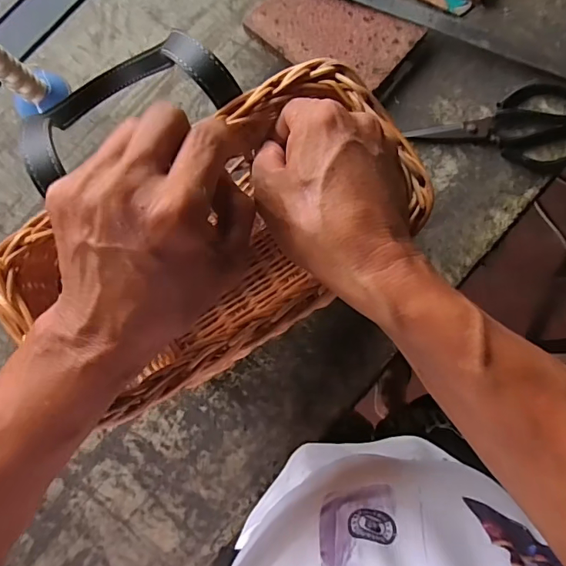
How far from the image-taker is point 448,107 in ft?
1.840

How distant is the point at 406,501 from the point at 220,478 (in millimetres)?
297

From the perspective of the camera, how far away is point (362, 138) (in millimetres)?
224

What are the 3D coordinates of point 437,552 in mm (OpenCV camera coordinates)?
(86, 148, 266)

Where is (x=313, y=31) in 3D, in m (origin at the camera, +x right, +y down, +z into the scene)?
(0.038, -0.309, 0.555)

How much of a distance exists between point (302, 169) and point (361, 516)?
0.215 metres

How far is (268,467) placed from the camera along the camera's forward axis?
54.5 centimetres

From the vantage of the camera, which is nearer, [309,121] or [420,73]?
[309,121]

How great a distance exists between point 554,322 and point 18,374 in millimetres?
1461

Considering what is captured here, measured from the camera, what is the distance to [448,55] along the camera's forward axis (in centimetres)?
56.2

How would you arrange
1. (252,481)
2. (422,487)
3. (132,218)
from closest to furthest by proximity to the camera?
1. (132,218)
2. (422,487)
3. (252,481)

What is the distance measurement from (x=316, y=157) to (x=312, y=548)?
0.744ft

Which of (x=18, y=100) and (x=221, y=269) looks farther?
(x=18, y=100)

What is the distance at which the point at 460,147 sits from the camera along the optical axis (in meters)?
0.554

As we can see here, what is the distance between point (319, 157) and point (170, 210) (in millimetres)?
75

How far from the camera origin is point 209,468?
1.800 feet

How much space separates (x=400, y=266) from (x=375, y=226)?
21 mm

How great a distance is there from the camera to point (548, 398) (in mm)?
195

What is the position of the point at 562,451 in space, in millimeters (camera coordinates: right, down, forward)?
(114, 68, 193)

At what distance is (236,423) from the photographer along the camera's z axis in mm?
551

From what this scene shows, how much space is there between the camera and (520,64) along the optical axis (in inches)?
21.66

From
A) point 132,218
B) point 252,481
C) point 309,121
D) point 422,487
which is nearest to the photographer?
point 132,218

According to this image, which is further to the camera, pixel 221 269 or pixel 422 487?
pixel 422 487
